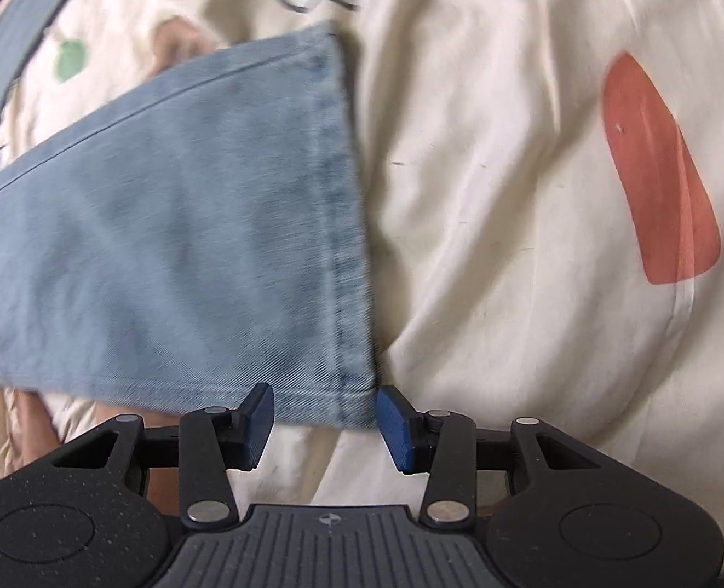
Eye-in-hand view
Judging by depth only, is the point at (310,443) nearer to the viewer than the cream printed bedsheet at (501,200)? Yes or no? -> No.
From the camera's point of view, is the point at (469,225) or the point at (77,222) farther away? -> The point at (77,222).
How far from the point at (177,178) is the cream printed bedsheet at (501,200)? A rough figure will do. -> 0.18 m.
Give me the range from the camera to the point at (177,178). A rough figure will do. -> 0.22 m.
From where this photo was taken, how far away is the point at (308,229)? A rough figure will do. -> 0.20 m.
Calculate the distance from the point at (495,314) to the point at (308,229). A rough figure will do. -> 0.10 m.
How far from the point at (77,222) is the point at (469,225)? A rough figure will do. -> 0.29 m.
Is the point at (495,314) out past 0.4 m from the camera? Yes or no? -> No.
